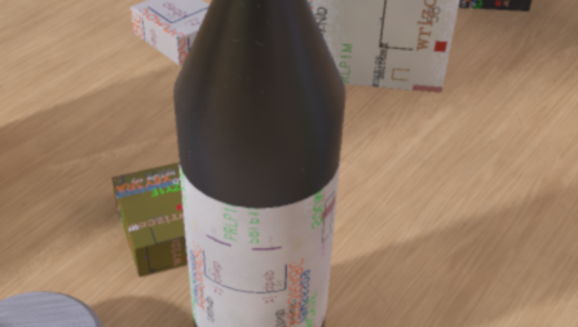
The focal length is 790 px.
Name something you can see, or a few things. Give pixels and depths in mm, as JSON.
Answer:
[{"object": "box", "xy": [170, 22], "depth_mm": 694}]

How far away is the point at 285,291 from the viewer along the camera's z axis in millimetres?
386

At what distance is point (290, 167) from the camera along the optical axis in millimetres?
333

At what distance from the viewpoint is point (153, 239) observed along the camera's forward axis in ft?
1.628

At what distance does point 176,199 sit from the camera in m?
0.524

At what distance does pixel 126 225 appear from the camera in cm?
51.5

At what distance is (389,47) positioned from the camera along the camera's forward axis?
2.126 ft

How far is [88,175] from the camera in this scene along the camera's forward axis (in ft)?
1.912

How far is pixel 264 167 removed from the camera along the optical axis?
330 mm
